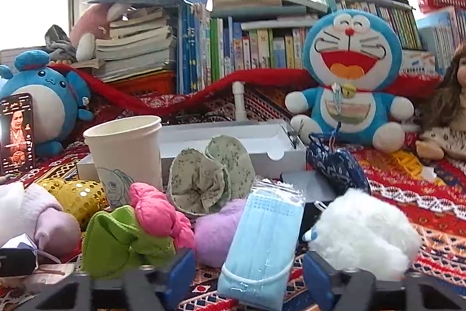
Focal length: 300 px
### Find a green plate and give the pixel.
I'd need a view that shows the green plate, and this one doesn't.

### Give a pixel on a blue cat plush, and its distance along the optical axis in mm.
(352, 75), 443 mm

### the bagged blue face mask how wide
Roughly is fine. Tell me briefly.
38 mm wide.

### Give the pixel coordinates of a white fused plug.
This image doesn't seem to have a white fused plug in it.

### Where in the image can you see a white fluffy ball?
(364, 234)

